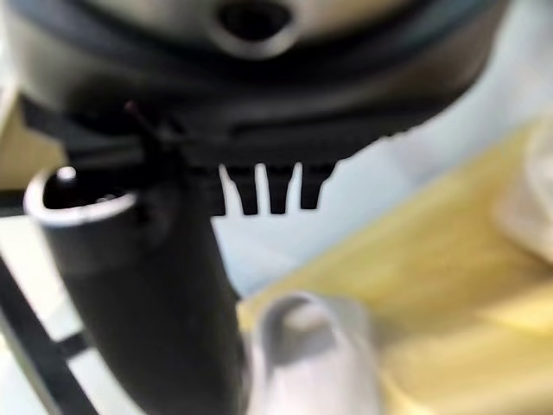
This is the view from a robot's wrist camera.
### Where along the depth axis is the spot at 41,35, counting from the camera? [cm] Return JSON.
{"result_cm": 3.8}

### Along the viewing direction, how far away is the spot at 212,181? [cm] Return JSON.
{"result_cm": 10.5}

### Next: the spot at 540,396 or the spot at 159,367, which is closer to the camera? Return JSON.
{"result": "spot at 159,367"}

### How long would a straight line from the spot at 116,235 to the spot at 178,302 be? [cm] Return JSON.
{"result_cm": 2.1}

